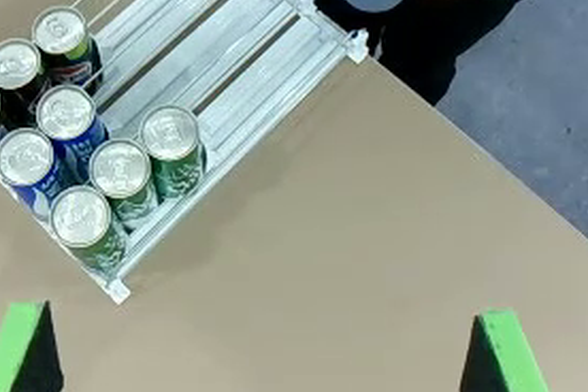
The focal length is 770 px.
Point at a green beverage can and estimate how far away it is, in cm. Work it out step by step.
Location: (171, 137)
Endpoints: (150, 157), (201, 144)
Apparent size = √((201 - 150)² + (157 - 144)²) = 53 px
True size ≈ 4.5 cm
Depth = focal length × true size / apparent size = 770 × 4.5 / 53 = 65.4 cm
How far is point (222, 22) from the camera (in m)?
0.842
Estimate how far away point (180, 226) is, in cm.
75.9
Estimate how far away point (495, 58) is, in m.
1.859
